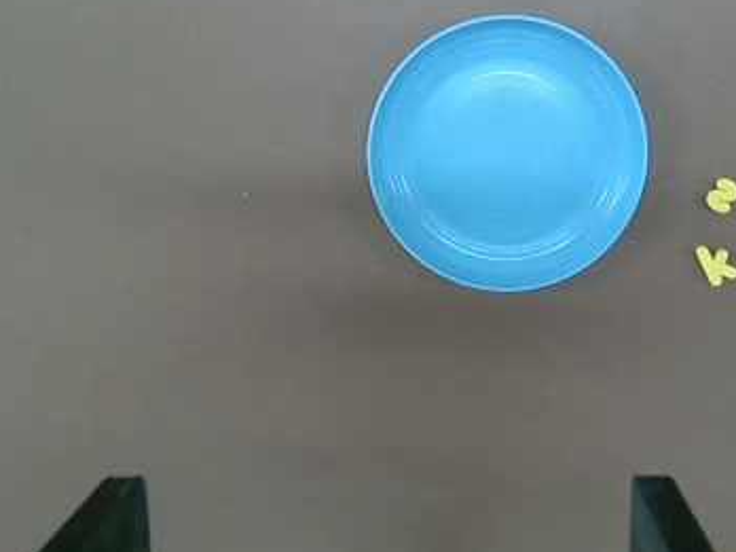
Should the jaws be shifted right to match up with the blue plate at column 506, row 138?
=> yes
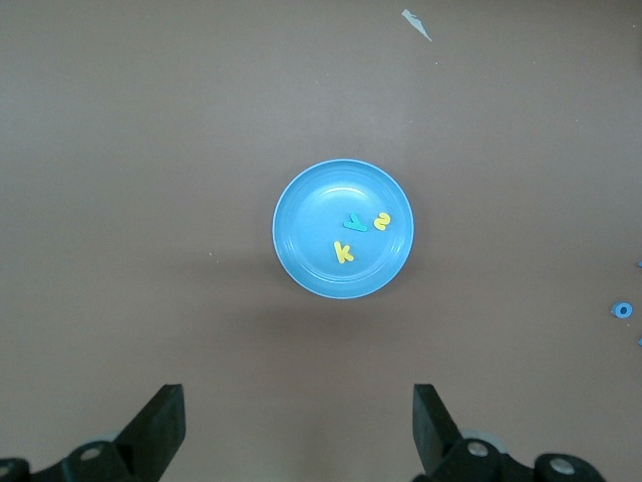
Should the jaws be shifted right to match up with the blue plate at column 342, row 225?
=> yes
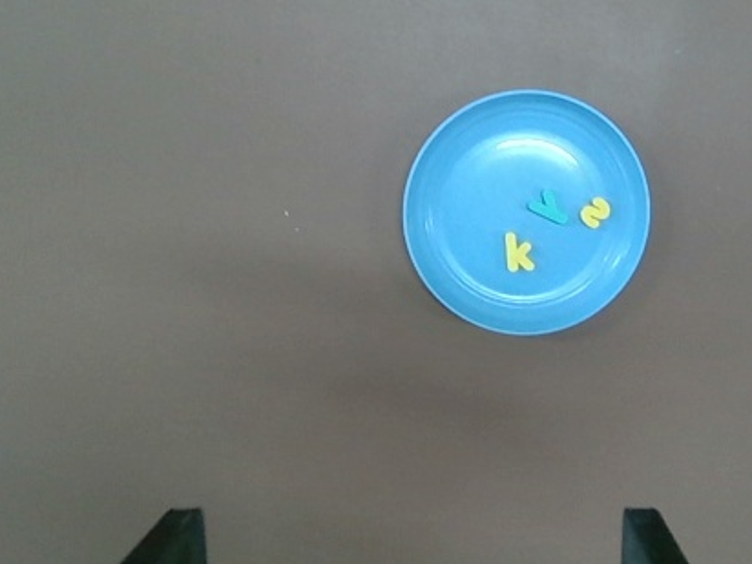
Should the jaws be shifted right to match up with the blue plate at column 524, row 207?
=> yes
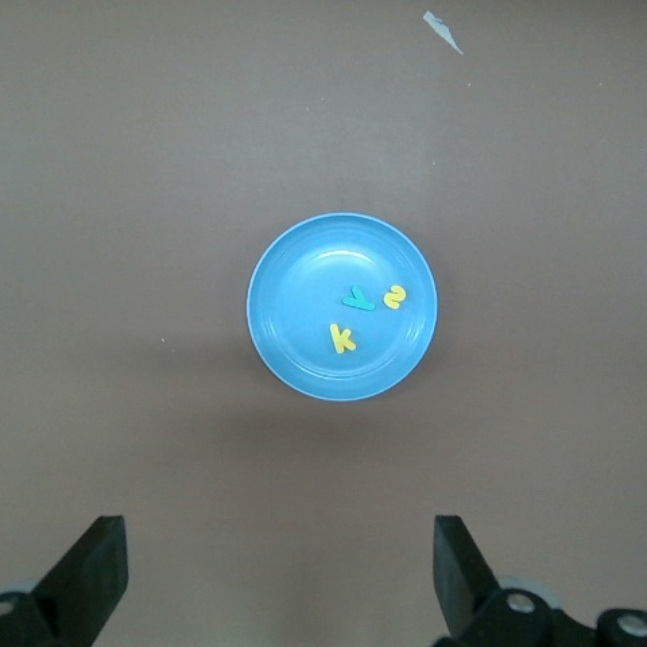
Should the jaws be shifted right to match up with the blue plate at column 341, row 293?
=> yes
